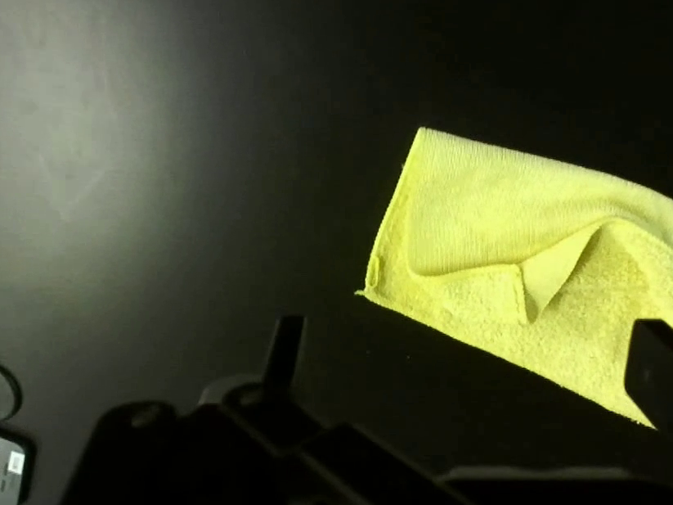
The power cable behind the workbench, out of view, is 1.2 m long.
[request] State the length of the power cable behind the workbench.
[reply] The power cable is 1.2 m long.
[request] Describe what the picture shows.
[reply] A partly folded yellow cloth lies on a dark surface, with black gripper parts along the bottom and right edges of the view.
[request] From the spot at (609, 95), how far is the spot at (53, 400), in centimeters?
[reply] 49.7
[request] Camera-wise, the spot at (53, 400) or the towel at (565, 284), which is closer?
[reply] towel at (565, 284)
[request] Which is nearer to the camera, would you say: the spot at (404, 11) or the spot at (434, 336)?
[reply] spot at (404, 11)
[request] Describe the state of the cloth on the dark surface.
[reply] Partly folded over
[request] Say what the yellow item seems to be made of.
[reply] Soft, fuzzy fabric
